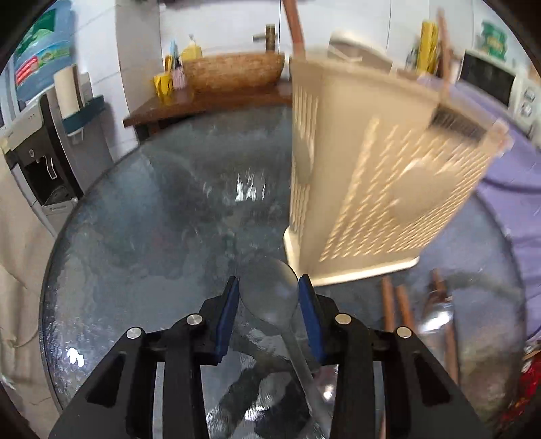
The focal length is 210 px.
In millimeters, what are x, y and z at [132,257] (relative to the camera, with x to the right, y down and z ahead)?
(-142, 32, 178)

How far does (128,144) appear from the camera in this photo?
2.171 feet

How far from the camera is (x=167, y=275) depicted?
16.8 cm

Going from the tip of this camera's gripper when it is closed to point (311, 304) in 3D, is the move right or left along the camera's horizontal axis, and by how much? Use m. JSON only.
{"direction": "right", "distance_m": 0.020}

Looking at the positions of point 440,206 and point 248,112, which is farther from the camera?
point 248,112

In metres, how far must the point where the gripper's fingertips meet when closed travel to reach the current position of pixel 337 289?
0.068

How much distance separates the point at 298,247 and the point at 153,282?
13.3 centimetres

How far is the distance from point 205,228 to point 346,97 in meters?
0.181

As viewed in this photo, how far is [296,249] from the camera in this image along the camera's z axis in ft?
0.548

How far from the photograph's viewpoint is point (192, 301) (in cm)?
15.4

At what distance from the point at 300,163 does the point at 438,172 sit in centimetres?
8.0

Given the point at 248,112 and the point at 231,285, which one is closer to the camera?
the point at 231,285

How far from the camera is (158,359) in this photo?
63mm

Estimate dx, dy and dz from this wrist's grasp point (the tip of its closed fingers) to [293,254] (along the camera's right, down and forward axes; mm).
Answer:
(21, -11, 45)

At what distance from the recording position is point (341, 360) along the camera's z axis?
0.200 ft

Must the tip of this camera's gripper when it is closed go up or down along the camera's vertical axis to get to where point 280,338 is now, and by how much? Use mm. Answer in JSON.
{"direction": "down", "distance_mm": 47}

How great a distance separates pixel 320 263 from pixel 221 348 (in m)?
0.094

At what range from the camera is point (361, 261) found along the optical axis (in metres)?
0.150

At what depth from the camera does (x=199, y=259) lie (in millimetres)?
181

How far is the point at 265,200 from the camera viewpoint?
0.768 ft

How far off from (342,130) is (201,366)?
164 millimetres

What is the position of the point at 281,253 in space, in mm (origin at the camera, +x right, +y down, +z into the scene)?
(10, 24, 188)

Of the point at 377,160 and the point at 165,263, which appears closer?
the point at 377,160

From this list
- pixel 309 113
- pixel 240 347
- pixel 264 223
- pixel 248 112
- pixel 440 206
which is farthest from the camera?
pixel 248 112

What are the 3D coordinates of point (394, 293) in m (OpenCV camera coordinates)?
(0.113, 0.060, 0.156)

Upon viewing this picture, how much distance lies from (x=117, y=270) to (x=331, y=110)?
0.223 meters

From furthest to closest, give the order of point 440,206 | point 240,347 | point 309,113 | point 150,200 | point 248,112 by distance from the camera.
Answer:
1. point 248,112
2. point 150,200
3. point 240,347
4. point 440,206
5. point 309,113
